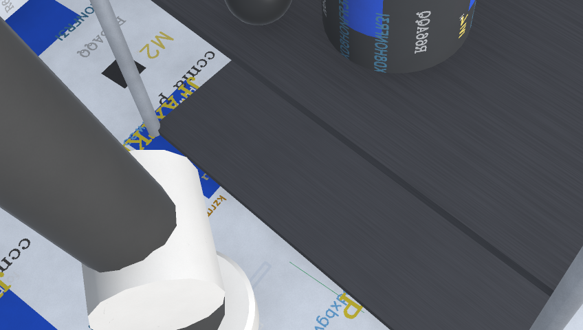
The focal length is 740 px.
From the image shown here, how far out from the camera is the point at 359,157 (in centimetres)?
64.2

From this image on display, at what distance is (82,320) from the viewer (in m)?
0.595

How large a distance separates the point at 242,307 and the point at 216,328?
0.083 feet

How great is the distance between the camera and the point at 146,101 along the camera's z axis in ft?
2.084

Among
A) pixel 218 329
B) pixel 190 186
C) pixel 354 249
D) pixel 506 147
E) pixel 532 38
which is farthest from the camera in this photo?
pixel 354 249

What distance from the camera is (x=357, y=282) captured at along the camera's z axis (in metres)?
0.585

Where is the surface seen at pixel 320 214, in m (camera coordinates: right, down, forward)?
(0.024, 0.041, 0.618)

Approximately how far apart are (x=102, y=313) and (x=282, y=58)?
17.5 centimetres

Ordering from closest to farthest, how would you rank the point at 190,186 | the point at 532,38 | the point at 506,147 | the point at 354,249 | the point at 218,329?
the point at 506,147 → the point at 532,38 → the point at 190,186 → the point at 218,329 → the point at 354,249

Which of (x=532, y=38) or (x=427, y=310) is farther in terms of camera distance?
(x=427, y=310)

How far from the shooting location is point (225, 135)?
664mm

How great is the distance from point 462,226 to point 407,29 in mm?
101

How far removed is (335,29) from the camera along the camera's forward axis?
1.298ft

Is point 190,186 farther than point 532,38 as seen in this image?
Yes

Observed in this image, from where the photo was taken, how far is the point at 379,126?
390mm

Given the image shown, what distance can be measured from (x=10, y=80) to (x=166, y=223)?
148mm

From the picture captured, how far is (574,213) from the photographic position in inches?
14.03

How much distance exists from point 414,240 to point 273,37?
24.5 cm

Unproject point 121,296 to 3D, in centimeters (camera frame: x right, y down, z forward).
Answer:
(-9.3, 7.2, 40.6)

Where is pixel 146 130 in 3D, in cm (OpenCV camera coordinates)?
(-13.3, -3.1, 68.3)

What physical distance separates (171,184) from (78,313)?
21.6cm

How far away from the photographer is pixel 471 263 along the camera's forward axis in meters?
0.586
